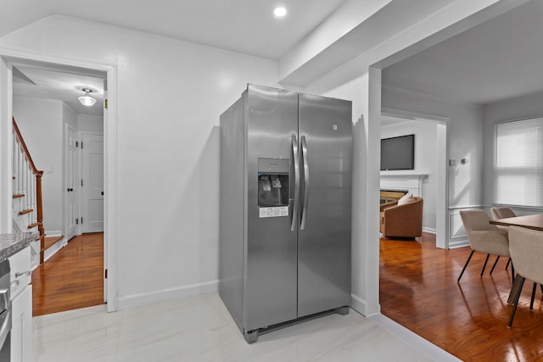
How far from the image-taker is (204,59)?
9.47ft

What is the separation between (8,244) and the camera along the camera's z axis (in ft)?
3.52

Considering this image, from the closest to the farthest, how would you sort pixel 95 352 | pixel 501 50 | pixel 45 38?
pixel 95 352 < pixel 45 38 < pixel 501 50

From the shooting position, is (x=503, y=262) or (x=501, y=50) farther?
(x=503, y=262)

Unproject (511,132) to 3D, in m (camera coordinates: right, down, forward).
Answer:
(4.27, -0.86, 4.90)

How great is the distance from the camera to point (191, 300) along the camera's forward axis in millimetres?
2750

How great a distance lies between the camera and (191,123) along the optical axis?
2846 mm

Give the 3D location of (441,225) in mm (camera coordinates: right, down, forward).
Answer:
(3087, 816, 4992)

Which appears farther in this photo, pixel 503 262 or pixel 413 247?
pixel 413 247

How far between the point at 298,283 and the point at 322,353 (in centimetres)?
52

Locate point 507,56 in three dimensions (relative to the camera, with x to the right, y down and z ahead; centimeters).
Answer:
(269, -142, 313)

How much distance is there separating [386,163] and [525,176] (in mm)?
2759

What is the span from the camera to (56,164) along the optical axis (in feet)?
16.5

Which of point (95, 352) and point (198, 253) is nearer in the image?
point (95, 352)

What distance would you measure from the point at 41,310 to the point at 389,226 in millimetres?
5364

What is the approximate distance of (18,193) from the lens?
3.69m

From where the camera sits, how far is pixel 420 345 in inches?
80.2

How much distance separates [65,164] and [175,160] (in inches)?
150

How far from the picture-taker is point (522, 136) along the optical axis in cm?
479

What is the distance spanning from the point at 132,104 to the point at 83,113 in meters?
4.29

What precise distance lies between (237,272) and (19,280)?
1.44 metres

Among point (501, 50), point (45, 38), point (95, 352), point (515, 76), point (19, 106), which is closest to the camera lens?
point (95, 352)

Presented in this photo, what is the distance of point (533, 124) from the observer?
4.66 meters
